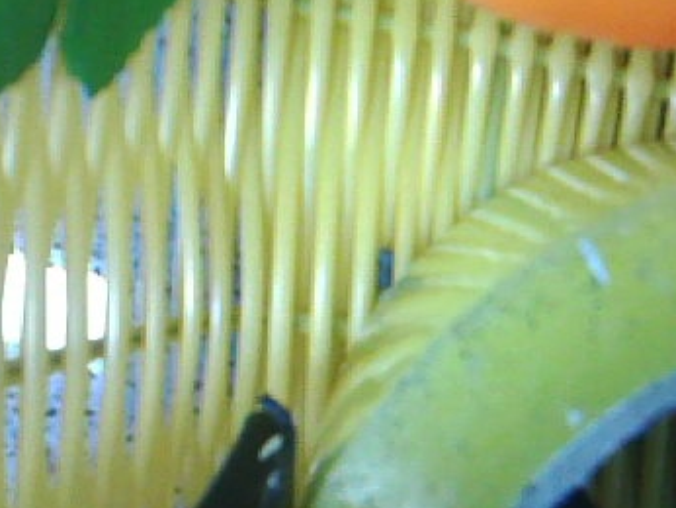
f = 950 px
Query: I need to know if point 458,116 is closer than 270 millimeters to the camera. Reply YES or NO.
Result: YES
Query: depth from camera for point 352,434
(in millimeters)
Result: 81 millimeters
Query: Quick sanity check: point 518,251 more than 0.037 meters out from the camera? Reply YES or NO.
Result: YES
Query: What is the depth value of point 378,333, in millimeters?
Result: 109 millimeters
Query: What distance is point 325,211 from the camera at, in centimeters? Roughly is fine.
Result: 13 centimeters
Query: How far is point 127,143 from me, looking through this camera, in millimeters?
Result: 121 millimeters
